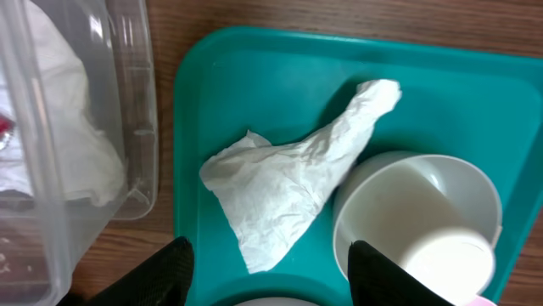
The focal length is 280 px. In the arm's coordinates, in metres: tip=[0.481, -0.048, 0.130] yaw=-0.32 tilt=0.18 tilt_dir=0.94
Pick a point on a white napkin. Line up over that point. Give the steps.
White napkin: pixel (272, 183)
Going straight down, the gripper lands at: (262, 153)
Error right in the image ≈ 0.008 m
Error up in the image ≈ -0.021 m
Image right, in the arm's axes = (cos(yaw), sin(yaw)) = (cos(-0.32), sin(-0.32)) = (0.949, -0.315)
Image up, in the arm's axes = (-sin(yaw), cos(yaw)) = (0.315, 0.949)
Move = error right × image right + error up × image up = 0.008 × (0.949, -0.315) + (-0.021) × (0.315, 0.949) = (0.001, -0.022) m
Target = tip + move = (0.481, -0.048) + (0.001, -0.022) = (0.482, -0.070) m
Distance to move = √(0.001² + (-0.022)²) = 0.022 m
Lined up to begin with (within 0.02 m)? 0.022 ≥ 0.02, so no
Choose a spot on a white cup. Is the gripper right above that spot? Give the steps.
White cup: pixel (417, 205)
Going straight down, the gripper lands at: (262, 153)
Error right in the image ≈ 0.094 m
Error up in the image ≈ -0.017 m
Image right, in the arm's axes = (cos(yaw), sin(yaw)) = (cos(-0.32), sin(-0.32)) = (0.949, -0.315)
Image up, in the arm's axes = (-sin(yaw), cos(yaw)) = (0.315, 0.949)
Move = error right × image right + error up × image up = 0.094 × (0.949, -0.315) + (-0.017) × (0.315, 0.949) = (0.084, -0.046) m
Target = tip + move = (0.481, -0.048) + (0.084, -0.046) = (0.565, -0.094) m
Distance to move = √(0.084² + (-0.046)²) = 0.096 m
Lined up (within 0.02 m)? 0.096 ≥ 0.02, so no
